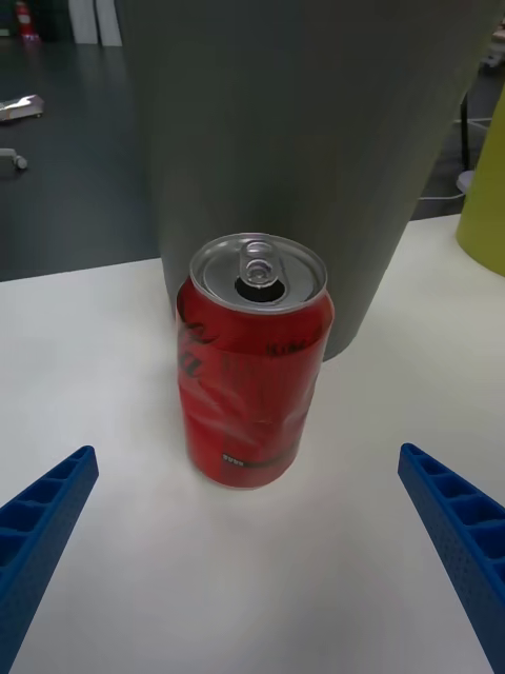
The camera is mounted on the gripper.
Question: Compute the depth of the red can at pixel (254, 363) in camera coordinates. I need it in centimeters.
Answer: Roughly 15.4 cm

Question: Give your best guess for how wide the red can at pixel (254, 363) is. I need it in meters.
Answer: Roughly 0.061 m

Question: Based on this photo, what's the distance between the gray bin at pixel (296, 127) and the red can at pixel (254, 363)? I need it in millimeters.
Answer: Roughly 102 mm

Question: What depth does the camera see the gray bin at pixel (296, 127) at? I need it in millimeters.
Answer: Roughly 174 mm

